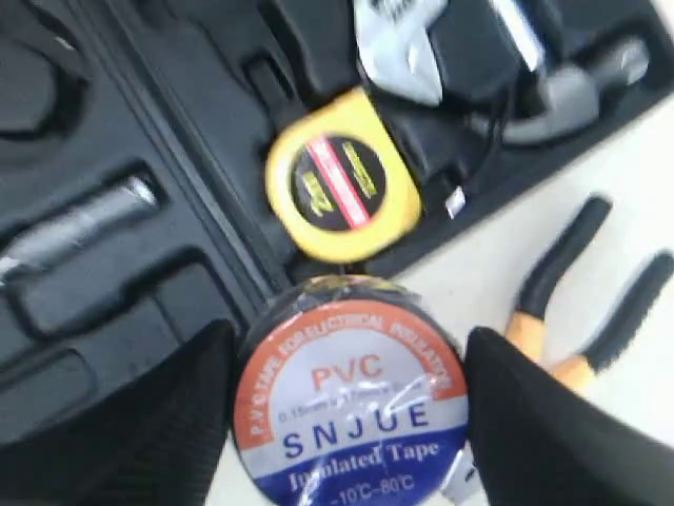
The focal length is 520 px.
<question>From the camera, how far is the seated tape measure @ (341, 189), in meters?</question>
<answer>0.209 m from the camera.</answer>
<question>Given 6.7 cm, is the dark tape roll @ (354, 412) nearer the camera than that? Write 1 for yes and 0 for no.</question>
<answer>0</answer>
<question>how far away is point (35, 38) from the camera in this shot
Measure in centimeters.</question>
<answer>It's 19.6 cm away.</answer>
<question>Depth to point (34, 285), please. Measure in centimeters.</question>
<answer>Somewhere near 19.3 cm.</answer>
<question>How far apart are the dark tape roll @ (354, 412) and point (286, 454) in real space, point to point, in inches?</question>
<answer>Roughly 0.7 in in a straight line.</answer>
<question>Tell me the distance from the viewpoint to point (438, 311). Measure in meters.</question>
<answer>0.240 m or so.</answer>
